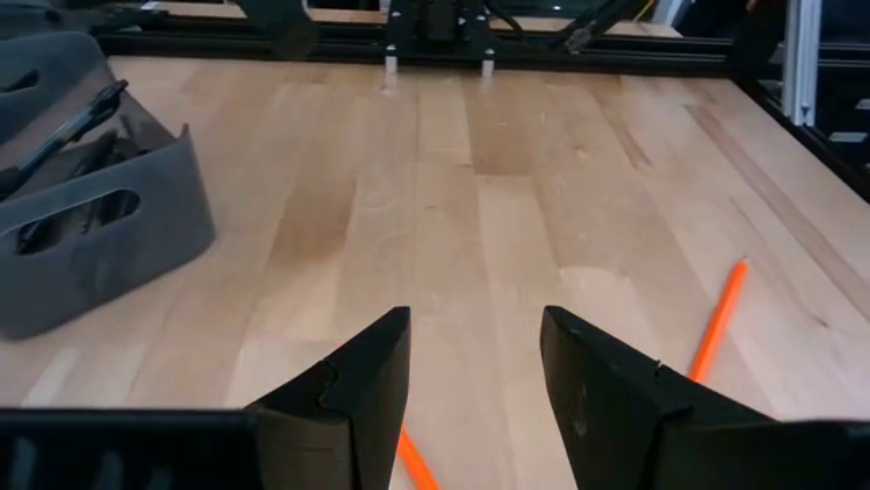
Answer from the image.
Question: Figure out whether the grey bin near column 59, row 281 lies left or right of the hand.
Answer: Left

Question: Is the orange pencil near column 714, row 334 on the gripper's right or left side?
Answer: Right

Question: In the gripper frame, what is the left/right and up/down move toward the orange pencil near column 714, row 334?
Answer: 0.151 m to the right, 0.078 m down

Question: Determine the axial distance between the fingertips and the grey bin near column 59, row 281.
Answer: Approximately 0.111 m

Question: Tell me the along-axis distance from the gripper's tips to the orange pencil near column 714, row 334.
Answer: Approximately 0.128 m

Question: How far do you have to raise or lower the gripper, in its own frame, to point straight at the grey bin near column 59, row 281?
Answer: 0.038 m down

